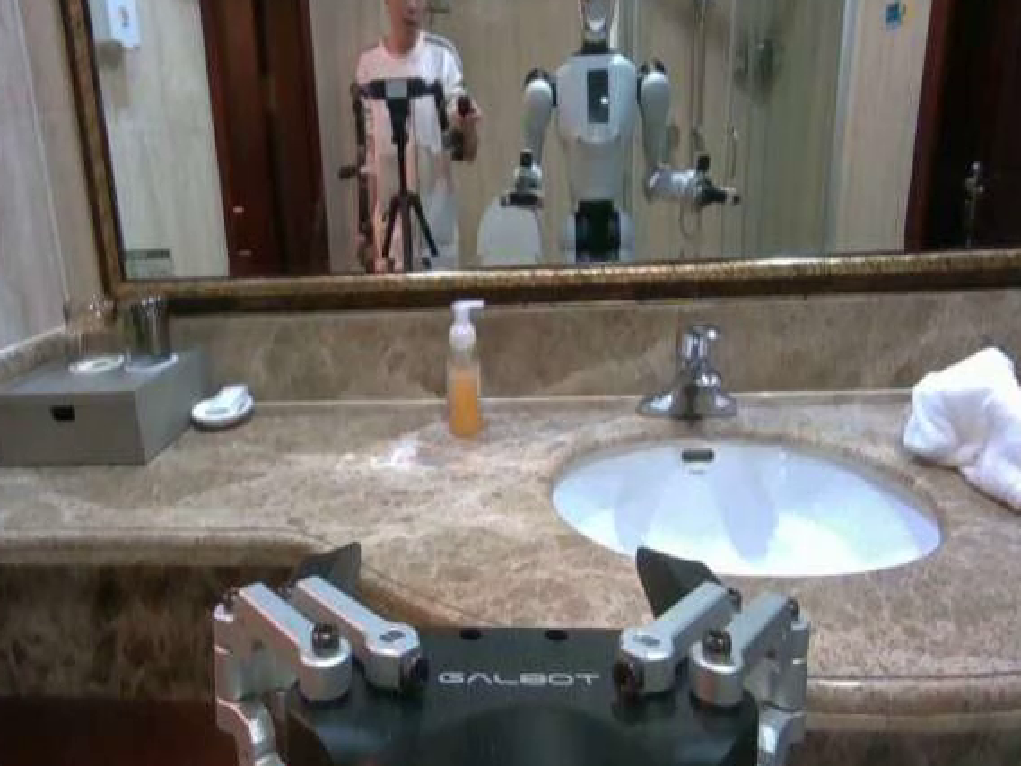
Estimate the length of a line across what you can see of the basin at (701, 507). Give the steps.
Real size: about 44.1 cm
Edge pixels: (555, 507), (925, 507)
Size in pixels = 925 - 555 = 370 px
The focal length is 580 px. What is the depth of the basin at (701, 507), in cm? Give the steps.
Distance from the camera = focal length * real size / size in pixels = 580 * 44.1 / 370 = 69.1 cm
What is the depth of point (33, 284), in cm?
98.8
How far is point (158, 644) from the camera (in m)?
0.764
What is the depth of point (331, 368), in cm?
103.4
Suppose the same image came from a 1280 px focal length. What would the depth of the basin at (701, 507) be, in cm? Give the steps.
Distance from the camera = focal length * real size / size in pixels = 1280 * 44.1 / 370 = 152.6 cm
